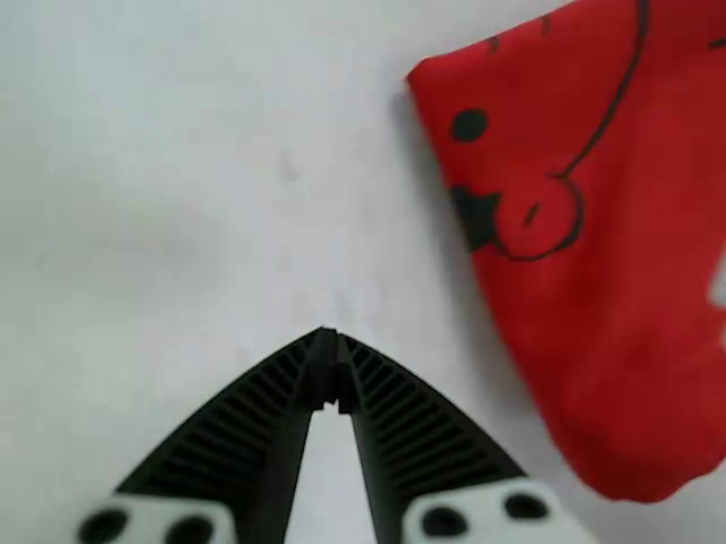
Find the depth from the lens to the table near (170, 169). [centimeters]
about 18.6 cm

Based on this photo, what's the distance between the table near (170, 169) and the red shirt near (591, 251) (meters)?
about 0.151 m

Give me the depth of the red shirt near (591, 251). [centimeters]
about 17.5 cm

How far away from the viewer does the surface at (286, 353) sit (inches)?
about 4.6 in

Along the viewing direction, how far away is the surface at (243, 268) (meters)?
about 0.192 m

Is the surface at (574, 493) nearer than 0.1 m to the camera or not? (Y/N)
N

